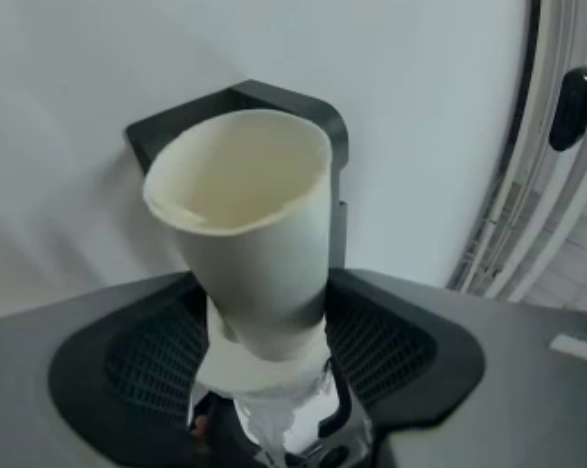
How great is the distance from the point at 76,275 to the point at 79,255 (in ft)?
0.066

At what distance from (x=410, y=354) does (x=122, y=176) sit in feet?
0.604

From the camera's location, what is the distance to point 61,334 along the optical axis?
53 mm

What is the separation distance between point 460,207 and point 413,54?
3.004ft

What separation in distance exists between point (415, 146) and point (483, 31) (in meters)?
0.391

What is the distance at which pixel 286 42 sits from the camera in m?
0.179

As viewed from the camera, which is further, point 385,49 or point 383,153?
point 383,153

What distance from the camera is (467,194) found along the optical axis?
1.052 meters

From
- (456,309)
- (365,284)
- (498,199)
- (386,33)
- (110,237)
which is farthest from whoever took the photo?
(498,199)

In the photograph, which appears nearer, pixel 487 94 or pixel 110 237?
pixel 110 237

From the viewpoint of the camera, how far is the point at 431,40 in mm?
320

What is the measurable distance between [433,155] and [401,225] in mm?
167

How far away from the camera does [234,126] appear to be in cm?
7.2

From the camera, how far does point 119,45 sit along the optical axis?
11.2 centimetres

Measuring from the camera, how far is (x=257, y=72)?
18.0 cm

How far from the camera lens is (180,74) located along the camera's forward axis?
14.5 centimetres

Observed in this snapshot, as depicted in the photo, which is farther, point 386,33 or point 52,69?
point 386,33

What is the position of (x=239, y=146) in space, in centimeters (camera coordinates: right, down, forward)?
(-1.6, -2.5, 7.5)

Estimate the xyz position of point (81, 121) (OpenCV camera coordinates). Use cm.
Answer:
(-12.8, -5.9, 12.4)

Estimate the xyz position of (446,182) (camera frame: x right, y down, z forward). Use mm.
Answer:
(426, -123, 705)

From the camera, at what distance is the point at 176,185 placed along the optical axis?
0.234ft

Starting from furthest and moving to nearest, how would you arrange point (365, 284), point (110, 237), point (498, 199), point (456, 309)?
point (498, 199), point (110, 237), point (365, 284), point (456, 309)

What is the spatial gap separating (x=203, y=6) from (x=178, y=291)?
0.554 feet
